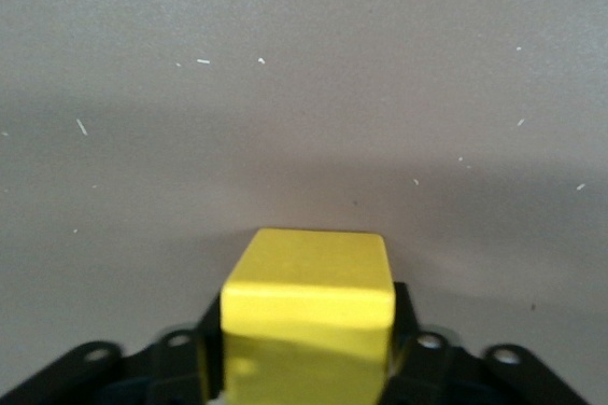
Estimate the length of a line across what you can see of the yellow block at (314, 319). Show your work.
Real size ≈ 4.9 cm
Edges: (222, 319), (393, 319)
Apparent size = 393 − 222 = 171 px
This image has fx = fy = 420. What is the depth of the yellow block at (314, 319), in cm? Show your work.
Depth = focal length × real size ÷ apparent size = 420 × 4.9 ÷ 171 = 12.0 cm
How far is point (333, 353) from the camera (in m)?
0.12
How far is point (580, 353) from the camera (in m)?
0.17
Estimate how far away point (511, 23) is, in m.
0.15
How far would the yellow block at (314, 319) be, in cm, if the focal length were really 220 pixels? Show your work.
Depth = focal length × real size ÷ apparent size = 220 × 4.9 ÷ 171 = 6.3 cm
